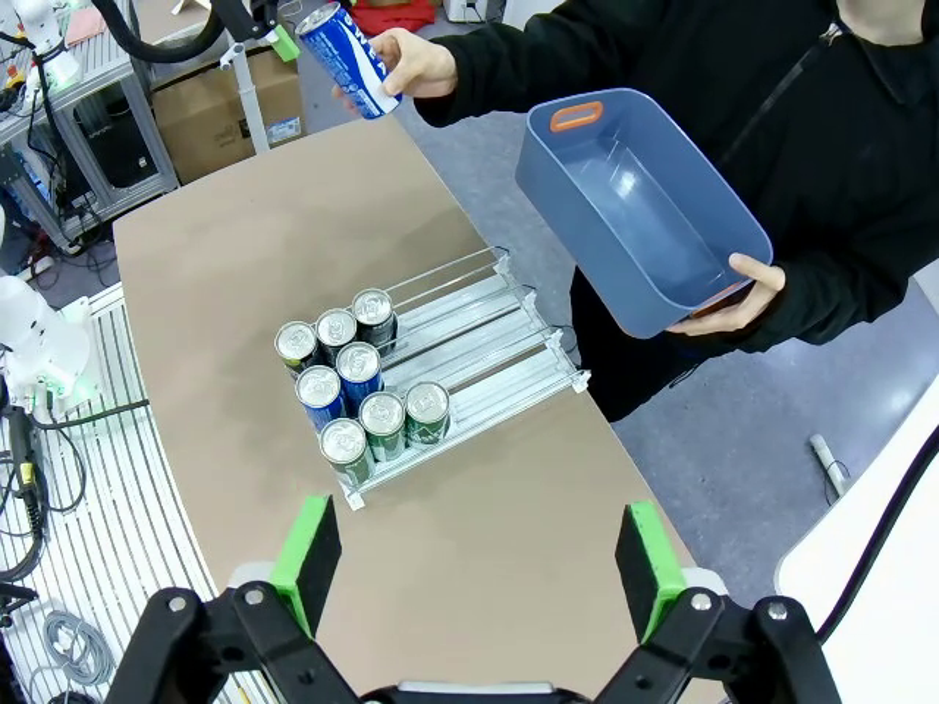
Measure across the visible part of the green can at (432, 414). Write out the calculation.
Real size ≈ 4.8 cm
Edges: (407, 414), (449, 414)
Apparent size = 449 - 407 = 42 px
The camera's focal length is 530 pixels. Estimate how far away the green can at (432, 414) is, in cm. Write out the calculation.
Distance from the camera = focal length * real size / apparent size = 530 * 4.8 / 42 = 60.6 cm
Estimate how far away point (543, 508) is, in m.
0.693
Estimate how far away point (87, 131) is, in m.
1.689
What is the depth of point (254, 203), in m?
0.856
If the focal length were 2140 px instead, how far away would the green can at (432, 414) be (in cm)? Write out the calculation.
Distance from the camera = focal length * real size / apparent size = 2140 * 4.8 / 42 = 244.6 cm
